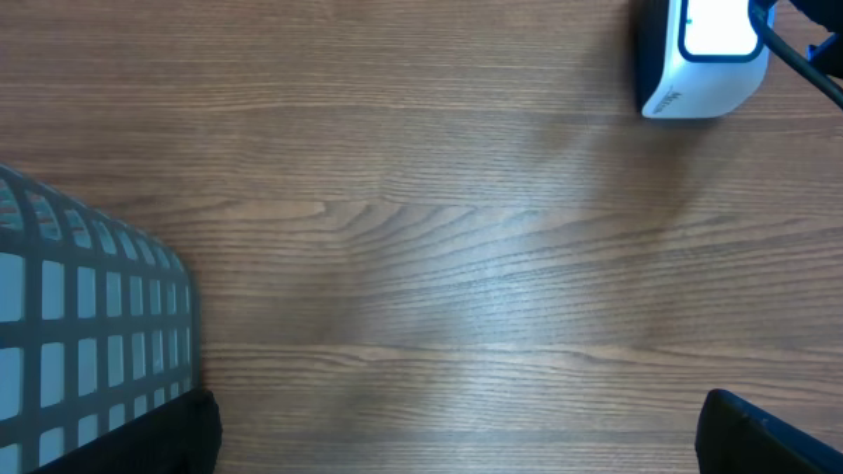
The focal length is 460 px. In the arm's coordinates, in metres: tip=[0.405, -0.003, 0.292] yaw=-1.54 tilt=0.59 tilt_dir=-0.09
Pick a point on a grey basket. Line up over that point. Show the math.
Grey basket: at (98, 293)
Spot straight below the gripper: (421, 339)
Gap right in the image: about -0.168 m
Gap up in the image: about 0.030 m
Image right, in the arm's axes = (cos(yaw), sin(yaw)) = (cos(-1.54), sin(-1.54)) = (0.031, -1.000)
Image up, in the arm's axes = (-sin(yaw), cos(yaw)) = (1.000, 0.031)
Move = gap right * image right + gap up * image up = -0.168 * (0.031, -1.000) + 0.030 * (1.000, 0.031) = (0.025, 0.169) m
New position = tip + move = (0.405, -0.003) + (0.025, 0.169) = (0.430, 0.166) m
Length of the move = sqrt(0.025^2 + 0.169^2) = 0.171 m
Lined up already (within 0.02 m)? 0.171 >= 0.02, so no
